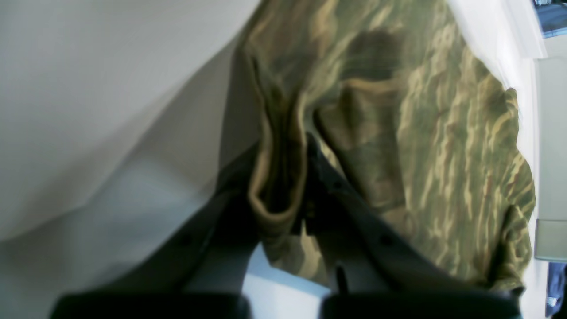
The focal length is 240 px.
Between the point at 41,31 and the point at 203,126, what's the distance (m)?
0.072 metres

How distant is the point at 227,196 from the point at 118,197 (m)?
0.056 metres

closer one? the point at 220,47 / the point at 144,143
the point at 144,143

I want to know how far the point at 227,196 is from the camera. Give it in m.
0.080 metres

